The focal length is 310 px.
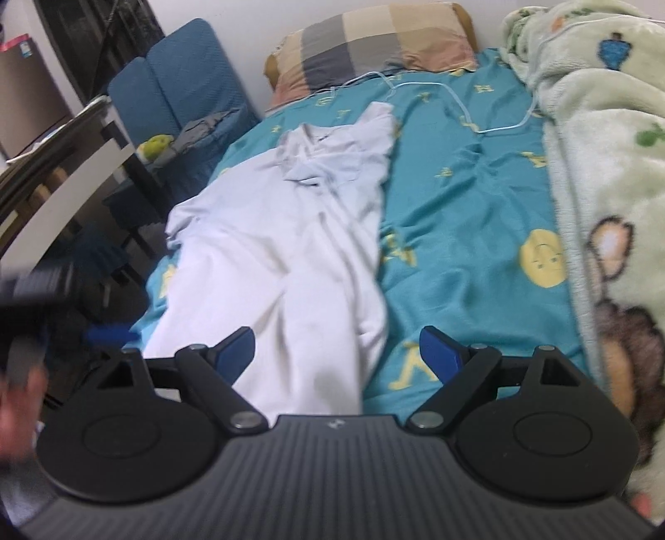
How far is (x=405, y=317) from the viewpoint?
25.0 cm

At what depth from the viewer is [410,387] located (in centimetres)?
21.5

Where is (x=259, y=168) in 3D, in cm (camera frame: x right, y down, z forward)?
(-14.7, -16.8, 55.3)

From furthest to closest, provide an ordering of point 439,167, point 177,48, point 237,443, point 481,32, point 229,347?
point 177,48, point 481,32, point 439,167, point 229,347, point 237,443

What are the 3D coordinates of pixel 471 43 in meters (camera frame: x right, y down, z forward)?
(0.488, -0.779, 0.846)

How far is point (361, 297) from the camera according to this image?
0.800 feet

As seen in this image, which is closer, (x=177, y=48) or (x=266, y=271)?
(x=266, y=271)

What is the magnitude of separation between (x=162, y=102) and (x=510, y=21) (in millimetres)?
1465

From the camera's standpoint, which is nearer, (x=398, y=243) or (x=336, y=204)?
(x=398, y=243)

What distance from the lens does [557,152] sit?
10.45 inches

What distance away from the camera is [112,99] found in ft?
3.802

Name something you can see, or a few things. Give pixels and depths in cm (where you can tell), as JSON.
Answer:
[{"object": "teal bed sheet", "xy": [466, 200], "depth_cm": 35.7}, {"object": "white cable", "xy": [457, 100]}, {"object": "table", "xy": [62, 175]}, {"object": "blue chair", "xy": [183, 92], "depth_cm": 117.7}, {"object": "green patterned fleece blanket", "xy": [603, 175]}, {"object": "checked pillow", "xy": [374, 42], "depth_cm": 83.2}]

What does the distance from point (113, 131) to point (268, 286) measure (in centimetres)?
80.2

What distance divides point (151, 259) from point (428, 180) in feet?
4.941

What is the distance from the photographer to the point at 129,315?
1.174 m

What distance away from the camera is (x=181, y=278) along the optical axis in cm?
39.3

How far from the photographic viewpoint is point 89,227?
99.4 cm

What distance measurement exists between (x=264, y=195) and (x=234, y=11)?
113.4cm
